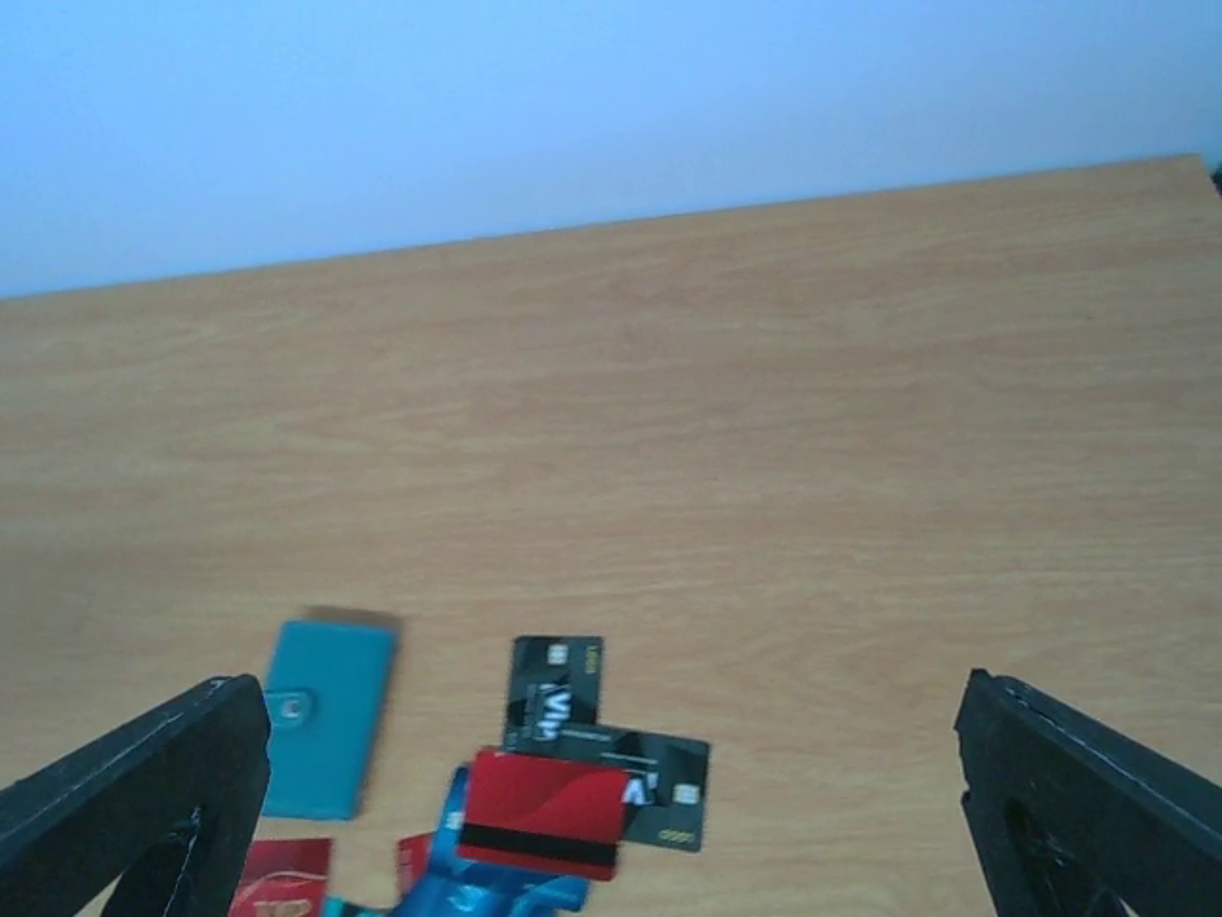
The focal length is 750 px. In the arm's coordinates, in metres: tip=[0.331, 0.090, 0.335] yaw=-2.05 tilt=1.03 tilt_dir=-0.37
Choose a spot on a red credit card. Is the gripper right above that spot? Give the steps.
Red credit card: pixel (541, 812)
Spot straight below the gripper: (726, 873)
Offset right in the picture ≈ -0.093 m
Offset up in the picture ≈ 0.028 m
Picture right, in the arm's axes = (cos(yaw), sin(yaw)) = (cos(-2.05), sin(-2.05)) = (-0.461, -0.887)
Picture up, in the arm's axes = (-sin(yaw), cos(yaw)) = (0.887, -0.461)
Move = offset right × picture right + offset up × picture up = -0.093 × (-0.461, -0.887) + 0.028 × (0.887, -0.461) = (0.068, 0.070) m
New position = tip + move = (0.331, 0.090) + (0.068, 0.070) = (0.399, 0.160) m
Length of the move = √(0.068² + 0.070²) = 0.098 m
Lined up (within 0.02 m)? 0.098 ≥ 0.02, so no
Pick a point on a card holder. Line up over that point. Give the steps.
Card holder: pixel (325, 686)
Spot straight below the gripper: (726, 873)
Offset right in the picture ≈ -0.223 m
Offset up in the picture ≈ 0.095 m
Picture right, in the arm's axes = (cos(yaw), sin(yaw)) = (cos(-2.05), sin(-2.05)) = (-0.461, -0.887)
Picture up, in the arm's axes = (-sin(yaw), cos(yaw)) = (0.887, -0.461)
Move = offset right × picture right + offset up × picture up = -0.223 × (-0.461, -0.887) + 0.095 × (0.887, -0.461) = (0.187, 0.154) m
New position = tip + move = (0.331, 0.090) + (0.187, 0.154) = (0.518, 0.244) m
Length of the move = √(0.187² + 0.154²) = 0.242 m
Lined up before moving (within 0.02 m)? 0.242 ≥ 0.02, so no
